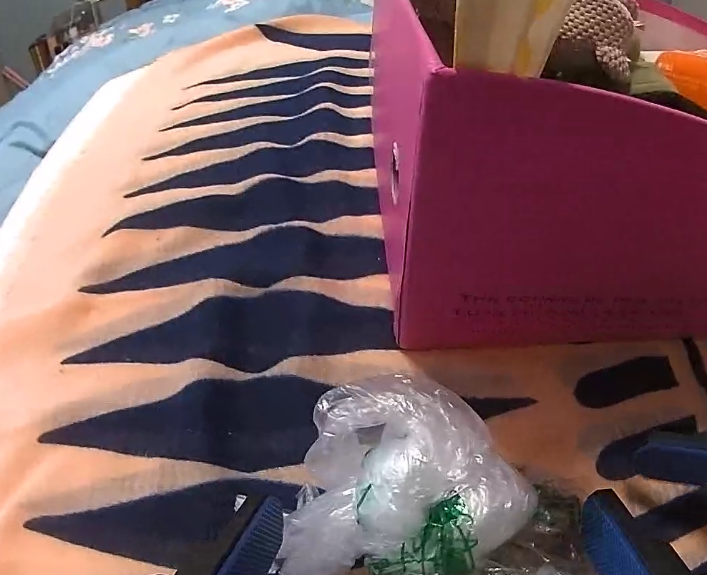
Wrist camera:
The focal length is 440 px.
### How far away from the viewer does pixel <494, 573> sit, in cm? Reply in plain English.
Roughly 8.3 cm.

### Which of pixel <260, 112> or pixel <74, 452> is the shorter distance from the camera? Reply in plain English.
That's pixel <74, 452>.

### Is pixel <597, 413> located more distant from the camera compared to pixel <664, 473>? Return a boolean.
True

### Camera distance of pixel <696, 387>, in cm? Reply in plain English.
14.3 cm from the camera.

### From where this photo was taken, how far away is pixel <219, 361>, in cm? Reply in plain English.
The depth is 15.9 cm.

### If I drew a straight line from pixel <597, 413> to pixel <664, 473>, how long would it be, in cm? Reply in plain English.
The distance is about 3.9 cm.

